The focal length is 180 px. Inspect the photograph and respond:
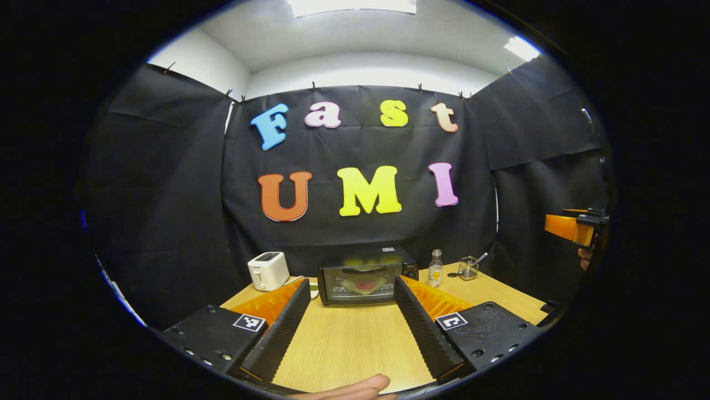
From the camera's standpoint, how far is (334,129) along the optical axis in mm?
979

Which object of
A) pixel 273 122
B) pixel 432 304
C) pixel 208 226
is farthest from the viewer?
pixel 273 122

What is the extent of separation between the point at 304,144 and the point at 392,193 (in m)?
0.606

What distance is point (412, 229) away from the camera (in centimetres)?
94.8

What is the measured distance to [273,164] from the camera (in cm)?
94.8

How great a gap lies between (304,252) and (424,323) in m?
0.943

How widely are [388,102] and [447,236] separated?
3.498 ft

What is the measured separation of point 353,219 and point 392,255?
384mm

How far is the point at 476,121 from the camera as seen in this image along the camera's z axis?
951 mm

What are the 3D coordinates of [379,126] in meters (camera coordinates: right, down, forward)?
(0.168, -0.545, 0.996)

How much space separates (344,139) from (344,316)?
0.998 meters

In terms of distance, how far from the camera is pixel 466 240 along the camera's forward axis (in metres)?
0.959

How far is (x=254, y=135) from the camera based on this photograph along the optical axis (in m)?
0.941

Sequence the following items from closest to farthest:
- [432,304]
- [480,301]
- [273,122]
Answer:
1. [432,304]
2. [480,301]
3. [273,122]

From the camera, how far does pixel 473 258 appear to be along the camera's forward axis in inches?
26.41

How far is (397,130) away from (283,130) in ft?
2.348

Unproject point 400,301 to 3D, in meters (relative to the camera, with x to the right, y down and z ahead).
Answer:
(0.039, 0.091, 0.121)

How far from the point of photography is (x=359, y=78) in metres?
1.058

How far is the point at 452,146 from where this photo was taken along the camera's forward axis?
967 mm

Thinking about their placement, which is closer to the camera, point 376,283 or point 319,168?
point 376,283

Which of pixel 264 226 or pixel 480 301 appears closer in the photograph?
pixel 480 301

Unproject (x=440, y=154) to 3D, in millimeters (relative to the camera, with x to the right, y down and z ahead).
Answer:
(556, -355, 980)

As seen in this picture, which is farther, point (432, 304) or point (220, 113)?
point (220, 113)
